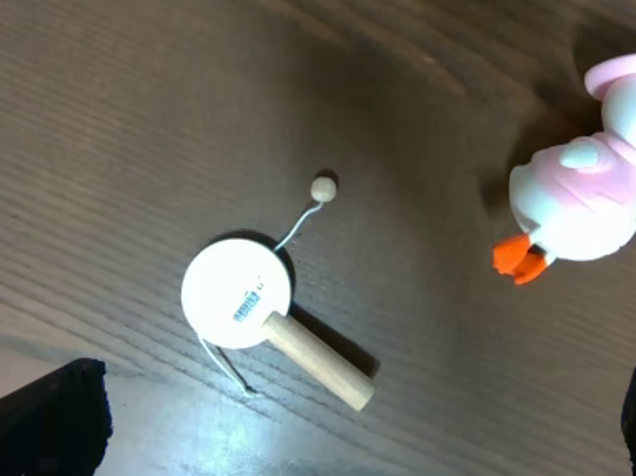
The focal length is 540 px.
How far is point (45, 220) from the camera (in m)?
0.254
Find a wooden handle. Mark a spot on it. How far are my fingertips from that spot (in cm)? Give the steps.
Where the fingertips would meet: pixel (353, 390), depth ≈ 9.5 cm
Wooden handle: pixel (297, 342), depth ≈ 24.6 cm
Forward = object depth − fingertip depth = 24.6 − 9.5 = 15.1 cm
Right of the fingertips ≈ -2.7 cm
Down from the fingertips ≈ 3.1 cm
Straight-line distance = √(forward² + right² + down²) = √(15.1² + (-2.7)² + 3.1²) = 15.6 cm
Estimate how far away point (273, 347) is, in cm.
25.9
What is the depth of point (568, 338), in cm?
26.7
